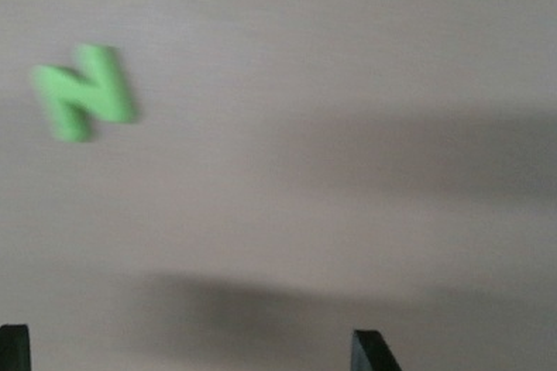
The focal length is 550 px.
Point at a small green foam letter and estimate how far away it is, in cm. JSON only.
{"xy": [98, 92], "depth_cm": 21.1}
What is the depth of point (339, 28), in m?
0.19
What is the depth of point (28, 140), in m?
0.22
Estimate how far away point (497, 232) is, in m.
0.19
